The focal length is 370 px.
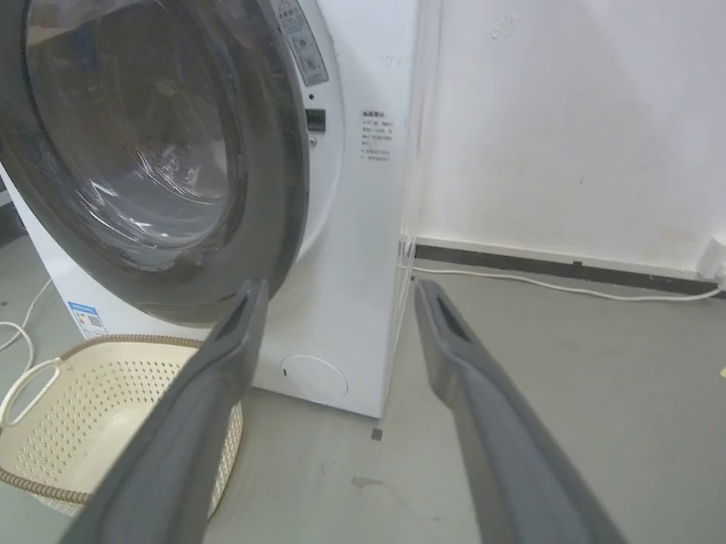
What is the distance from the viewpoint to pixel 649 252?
2.962ft

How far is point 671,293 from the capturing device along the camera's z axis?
0.925 m

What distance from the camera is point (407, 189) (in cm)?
42.1

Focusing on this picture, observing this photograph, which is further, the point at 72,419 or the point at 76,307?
the point at 76,307

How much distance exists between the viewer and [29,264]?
99.4cm

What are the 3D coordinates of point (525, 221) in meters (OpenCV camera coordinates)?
(0.388, -0.121, 0.921)

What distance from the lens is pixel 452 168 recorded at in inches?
35.08

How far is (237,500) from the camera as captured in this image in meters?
0.518

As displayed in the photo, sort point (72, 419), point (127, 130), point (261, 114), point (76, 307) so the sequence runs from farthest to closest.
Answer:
point (76, 307)
point (72, 419)
point (127, 130)
point (261, 114)

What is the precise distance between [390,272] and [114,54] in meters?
0.416

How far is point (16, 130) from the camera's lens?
42.2 cm

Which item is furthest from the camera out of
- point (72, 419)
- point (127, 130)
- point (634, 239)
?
point (634, 239)

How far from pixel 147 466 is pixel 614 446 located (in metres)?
0.751

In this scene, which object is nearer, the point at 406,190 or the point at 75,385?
the point at 406,190

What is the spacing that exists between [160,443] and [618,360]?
0.895m

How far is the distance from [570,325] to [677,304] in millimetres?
294

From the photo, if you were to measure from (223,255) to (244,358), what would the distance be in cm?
34.5

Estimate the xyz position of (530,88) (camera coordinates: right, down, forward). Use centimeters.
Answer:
(33.9, -37.3, 76.8)

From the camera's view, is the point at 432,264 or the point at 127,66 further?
the point at 432,264

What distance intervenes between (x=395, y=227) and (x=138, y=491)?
0.365 meters

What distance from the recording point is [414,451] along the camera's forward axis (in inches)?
23.38

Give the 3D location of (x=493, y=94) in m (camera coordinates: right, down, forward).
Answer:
(0.270, -0.372, 0.786)

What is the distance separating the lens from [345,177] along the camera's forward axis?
38.2cm
